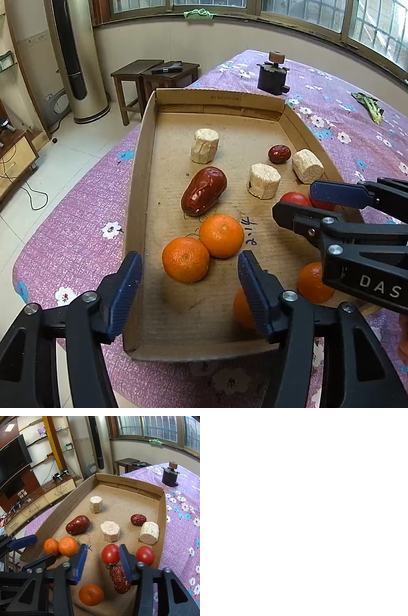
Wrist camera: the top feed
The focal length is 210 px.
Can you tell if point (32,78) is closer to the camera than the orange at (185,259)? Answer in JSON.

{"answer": false}

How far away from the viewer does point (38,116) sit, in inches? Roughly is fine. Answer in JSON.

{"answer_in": 51}

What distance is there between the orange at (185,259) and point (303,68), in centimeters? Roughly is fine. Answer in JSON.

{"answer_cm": 74}

